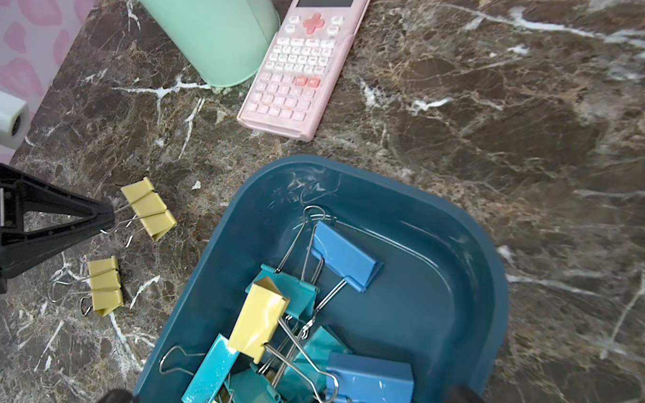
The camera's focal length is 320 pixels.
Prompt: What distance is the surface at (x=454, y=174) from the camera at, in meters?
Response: 0.247 meters, roughly.

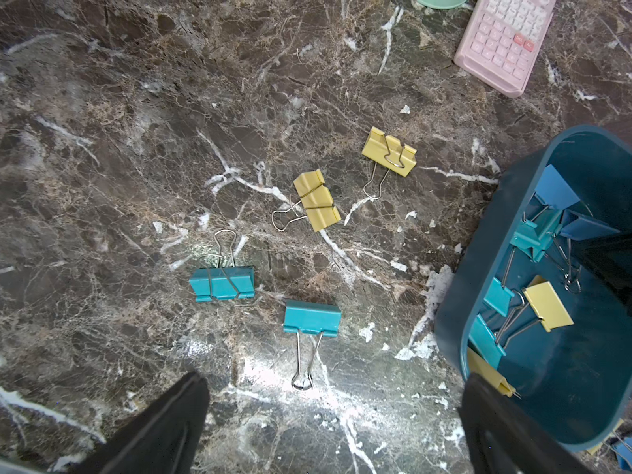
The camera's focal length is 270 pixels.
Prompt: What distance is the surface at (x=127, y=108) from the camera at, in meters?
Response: 0.247 meters, roughly.

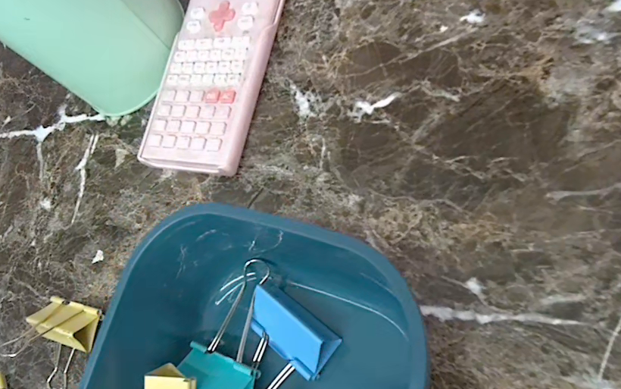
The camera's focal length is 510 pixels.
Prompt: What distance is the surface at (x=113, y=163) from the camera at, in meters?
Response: 0.396 meters, roughly.

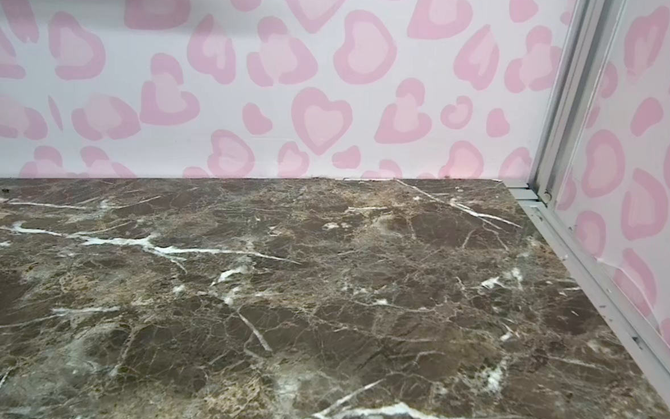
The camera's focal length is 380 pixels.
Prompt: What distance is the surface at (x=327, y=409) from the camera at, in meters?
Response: 0.221 meters, roughly.

